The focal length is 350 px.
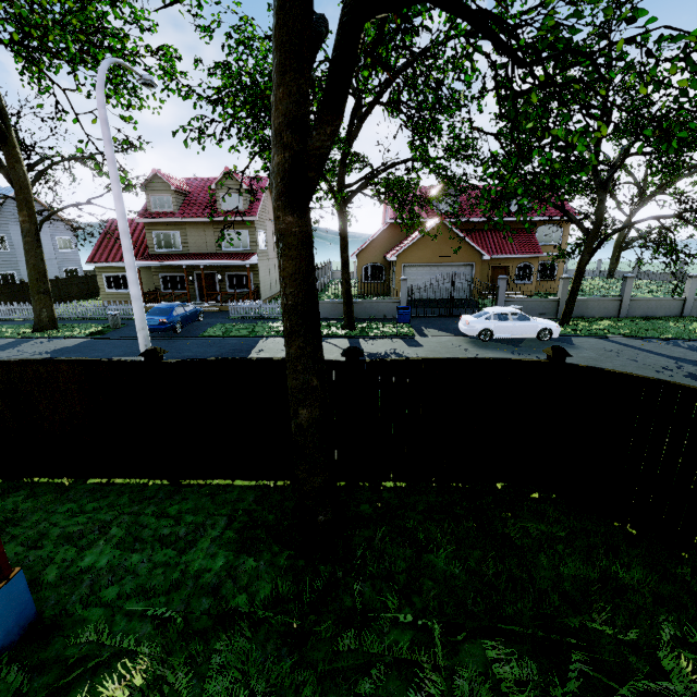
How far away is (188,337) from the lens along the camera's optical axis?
1819 centimetres

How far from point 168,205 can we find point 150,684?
27.3 meters

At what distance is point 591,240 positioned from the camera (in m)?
17.6

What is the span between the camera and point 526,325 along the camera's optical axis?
16297 mm

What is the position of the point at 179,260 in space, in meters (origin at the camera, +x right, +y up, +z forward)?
(-11.48, 5.94, 23.62)

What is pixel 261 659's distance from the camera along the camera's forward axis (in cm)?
368

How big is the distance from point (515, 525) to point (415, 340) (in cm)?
1195

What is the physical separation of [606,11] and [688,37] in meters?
0.99

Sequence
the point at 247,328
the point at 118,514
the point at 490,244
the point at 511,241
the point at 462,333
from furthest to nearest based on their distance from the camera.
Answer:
the point at 490,244 > the point at 247,328 > the point at 462,333 > the point at 511,241 > the point at 118,514

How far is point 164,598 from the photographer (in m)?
4.34

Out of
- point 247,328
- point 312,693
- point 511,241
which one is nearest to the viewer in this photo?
point 312,693

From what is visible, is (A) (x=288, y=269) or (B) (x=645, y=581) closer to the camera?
(A) (x=288, y=269)

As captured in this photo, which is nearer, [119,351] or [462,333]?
[119,351]

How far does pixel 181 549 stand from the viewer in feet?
16.6

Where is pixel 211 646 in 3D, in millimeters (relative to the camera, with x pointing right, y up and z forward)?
(-1493, -3253, 3807)

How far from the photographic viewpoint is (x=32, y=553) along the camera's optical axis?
5.03 meters

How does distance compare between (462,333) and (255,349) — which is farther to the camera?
(462,333)

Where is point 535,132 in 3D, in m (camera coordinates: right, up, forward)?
(2.72, 3.15, 5.07)

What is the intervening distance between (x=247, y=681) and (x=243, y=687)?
0.49ft

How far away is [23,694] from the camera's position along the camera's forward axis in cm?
341

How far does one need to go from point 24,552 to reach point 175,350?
1167 cm

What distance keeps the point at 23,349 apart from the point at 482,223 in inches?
1247

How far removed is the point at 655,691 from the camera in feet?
11.3
